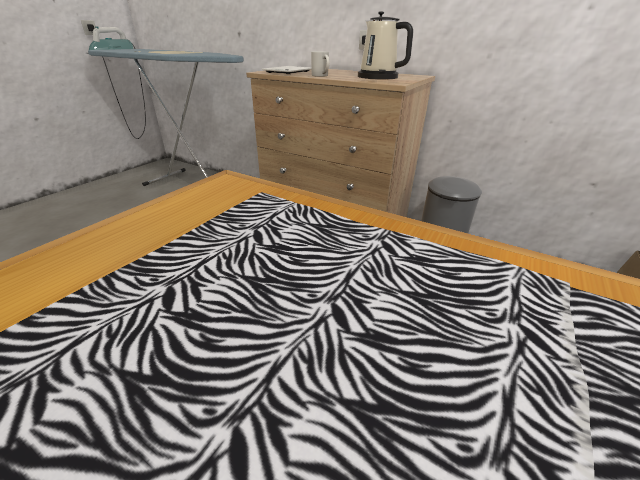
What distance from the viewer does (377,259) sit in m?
0.36

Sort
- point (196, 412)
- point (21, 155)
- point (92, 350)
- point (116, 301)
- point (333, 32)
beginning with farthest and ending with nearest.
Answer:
point (21, 155) → point (333, 32) → point (116, 301) → point (92, 350) → point (196, 412)

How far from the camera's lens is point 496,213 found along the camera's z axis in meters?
1.67

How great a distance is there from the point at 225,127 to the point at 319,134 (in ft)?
3.91

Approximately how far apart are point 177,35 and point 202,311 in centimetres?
260.1

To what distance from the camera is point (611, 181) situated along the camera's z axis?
136.5 cm

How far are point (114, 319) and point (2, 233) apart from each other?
2240 mm

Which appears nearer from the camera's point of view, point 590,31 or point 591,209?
point 590,31

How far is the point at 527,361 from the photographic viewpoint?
24.8 cm

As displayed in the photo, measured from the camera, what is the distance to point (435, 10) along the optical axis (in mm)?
1404

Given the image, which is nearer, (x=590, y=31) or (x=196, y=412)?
(x=196, y=412)

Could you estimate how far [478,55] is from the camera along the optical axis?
1.40m

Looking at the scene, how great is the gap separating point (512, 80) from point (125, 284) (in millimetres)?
1661

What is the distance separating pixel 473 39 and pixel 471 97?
0.24m

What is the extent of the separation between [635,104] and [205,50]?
2339 mm

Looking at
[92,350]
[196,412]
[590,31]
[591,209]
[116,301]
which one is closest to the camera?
[196,412]

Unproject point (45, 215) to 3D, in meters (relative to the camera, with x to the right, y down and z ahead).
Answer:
(-1.732, -0.155, 1.988)

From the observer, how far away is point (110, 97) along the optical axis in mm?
2394

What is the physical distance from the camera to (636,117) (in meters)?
1.24

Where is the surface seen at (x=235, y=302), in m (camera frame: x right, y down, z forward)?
(-0.080, 0.059, 0.299)

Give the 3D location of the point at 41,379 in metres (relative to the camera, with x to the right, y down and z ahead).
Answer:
(-0.203, 0.102, 0.230)

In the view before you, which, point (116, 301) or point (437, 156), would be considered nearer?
point (116, 301)

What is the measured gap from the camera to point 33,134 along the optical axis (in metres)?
2.07
